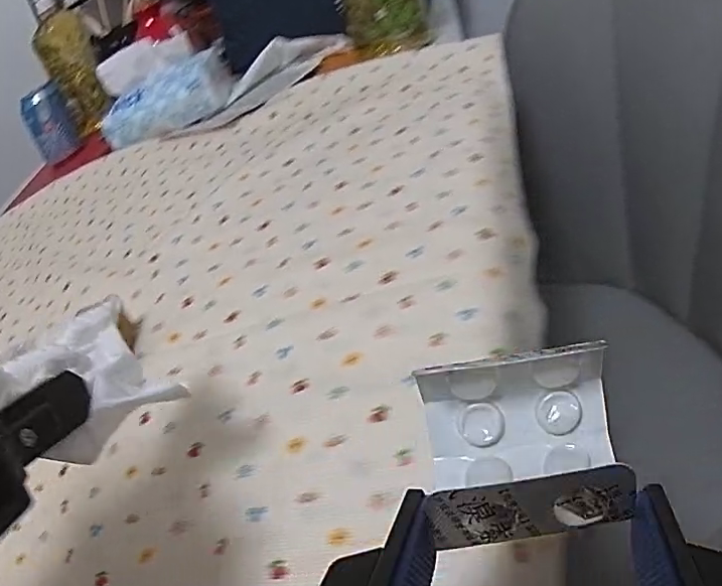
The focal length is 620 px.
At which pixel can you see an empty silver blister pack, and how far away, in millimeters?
(524, 433), 132 millimeters

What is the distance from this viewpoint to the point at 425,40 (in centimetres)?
61.2

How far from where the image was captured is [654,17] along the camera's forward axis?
0.497 m

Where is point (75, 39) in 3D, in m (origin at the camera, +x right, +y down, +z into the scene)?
(-0.454, -0.376, 0.812)

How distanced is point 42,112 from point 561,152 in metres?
0.679

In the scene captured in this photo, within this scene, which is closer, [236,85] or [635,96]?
[635,96]

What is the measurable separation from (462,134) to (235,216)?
0.545ft

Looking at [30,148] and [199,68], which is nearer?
[199,68]

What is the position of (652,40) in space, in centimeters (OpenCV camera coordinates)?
(26.0, -24.8, 50.6)

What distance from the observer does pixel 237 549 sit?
216 millimetres

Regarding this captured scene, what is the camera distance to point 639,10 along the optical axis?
507mm

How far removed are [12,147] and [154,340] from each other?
43.18 inches

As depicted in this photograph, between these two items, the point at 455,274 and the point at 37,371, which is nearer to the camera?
the point at 37,371

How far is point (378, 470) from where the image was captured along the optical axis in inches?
8.69

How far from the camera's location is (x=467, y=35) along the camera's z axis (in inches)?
39.17

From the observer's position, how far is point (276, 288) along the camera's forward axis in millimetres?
338

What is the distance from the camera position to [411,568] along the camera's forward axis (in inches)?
3.70

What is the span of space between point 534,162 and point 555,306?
163 mm
